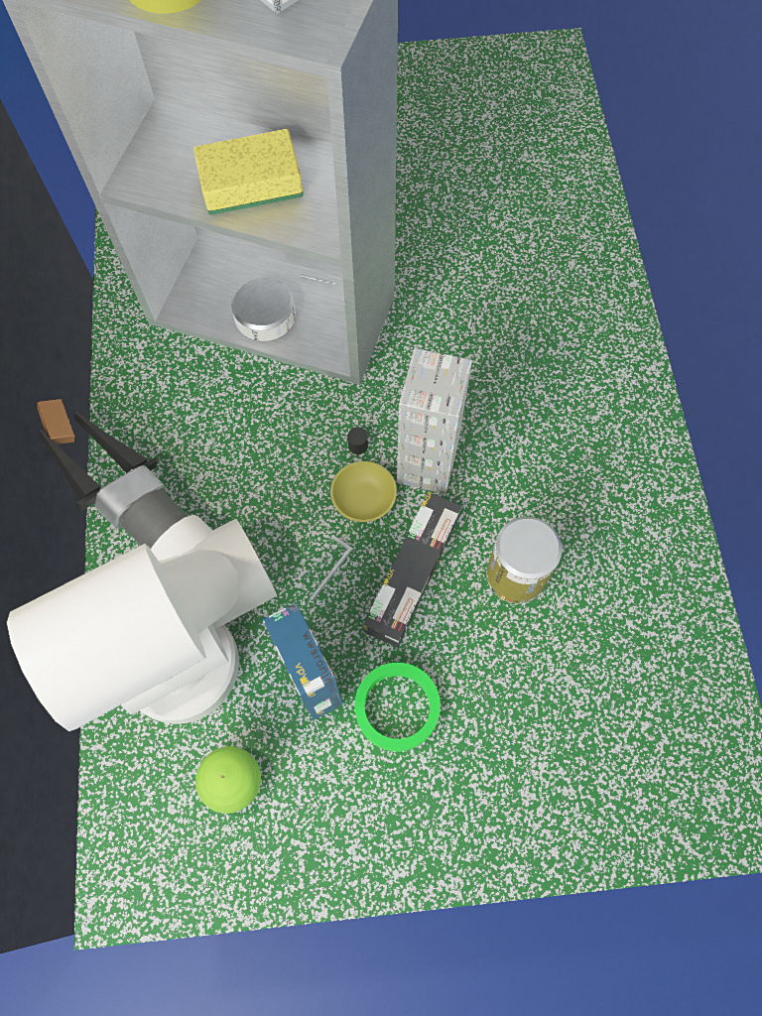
how much farther the spot at pixel (28, 693) is than the box at pixel (304, 661): 0.462 meters
depth to the cylinder at pixel (357, 441): 1.098 meters
measured depth of the hex key at pixel (334, 568): 1.058 meters
dist the spot at pixel (201, 155) to the box at pixel (304, 661): 0.559 meters
